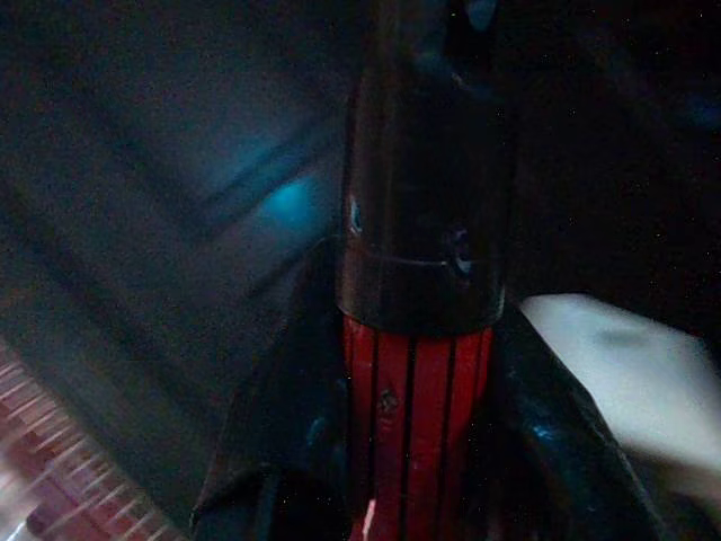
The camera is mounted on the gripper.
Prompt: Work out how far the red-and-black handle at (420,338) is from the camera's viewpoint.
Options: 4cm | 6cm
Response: 6cm

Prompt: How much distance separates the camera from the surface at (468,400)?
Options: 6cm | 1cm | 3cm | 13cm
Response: 6cm

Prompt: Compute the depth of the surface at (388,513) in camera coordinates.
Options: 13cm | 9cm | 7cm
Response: 7cm

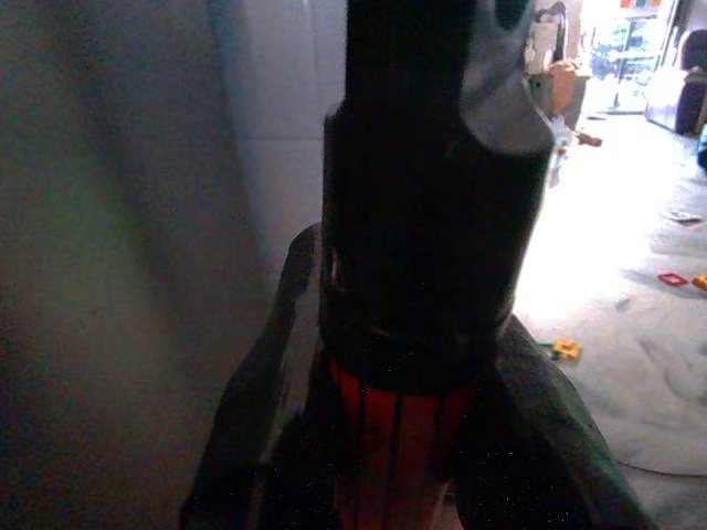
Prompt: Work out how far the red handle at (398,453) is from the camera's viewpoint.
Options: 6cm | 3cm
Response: 6cm

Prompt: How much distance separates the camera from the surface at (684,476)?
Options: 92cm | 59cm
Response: 92cm

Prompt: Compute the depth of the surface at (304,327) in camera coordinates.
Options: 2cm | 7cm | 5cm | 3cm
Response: 7cm

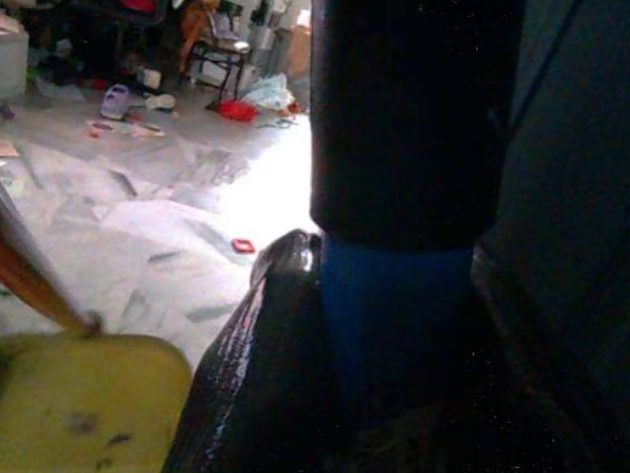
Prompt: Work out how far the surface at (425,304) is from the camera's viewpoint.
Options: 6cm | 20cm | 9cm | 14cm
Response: 6cm

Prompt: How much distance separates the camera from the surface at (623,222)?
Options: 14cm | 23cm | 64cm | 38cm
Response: 38cm

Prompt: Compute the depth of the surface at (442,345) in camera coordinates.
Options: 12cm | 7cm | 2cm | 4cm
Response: 7cm

